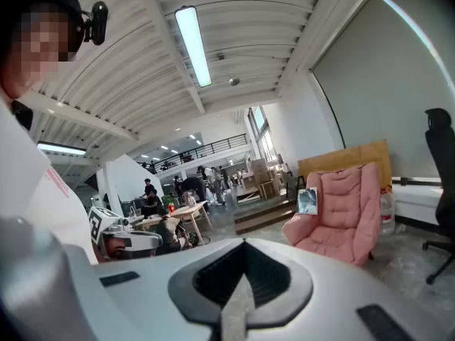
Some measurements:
Let me know the depth of the book.
A) 36.7 inches
B) 66.8 inches
C) 11.1 inches
D) 20.1 inches
A

How broad is the book?
A) 12.1 inches
B) 6.7 inches
B

